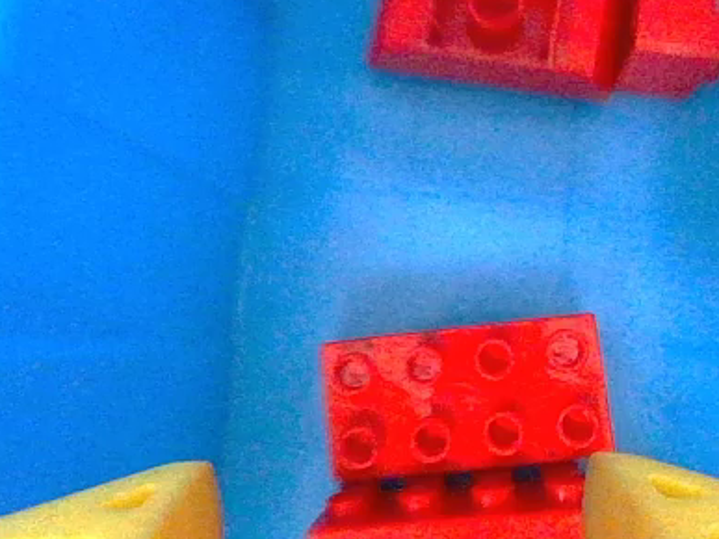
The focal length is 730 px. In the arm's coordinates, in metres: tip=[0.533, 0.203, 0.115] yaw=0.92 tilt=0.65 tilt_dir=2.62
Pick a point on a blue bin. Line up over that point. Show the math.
Blue bin: at (114, 170)
Where the gripper would land: (432, 439)
Gap right in the image ~ -0.051 m
Gap up in the image ~ 0.050 m
Image right, in the arm's axes = (cos(yaw), sin(yaw)) = (cos(0.92), sin(0.92)) = (0.606, 0.796)
Image up, in the arm's axes = (-sin(yaw), cos(yaw)) = (-0.796, 0.606)
Move = gap right * image right + gap up * image up = -0.051 * (0.606, 0.796) + 0.050 * (-0.796, 0.606) = (-0.071, -0.010) m
New position = tip + move = (0.533, 0.203) + (-0.071, -0.010) = (0.462, 0.193) m
Length of the move = sqrt((-0.071)**2 + (-0.010)**2) = 0.072 m
Lined up already (within 0.02 m)? 0.072 >= 0.02, so no
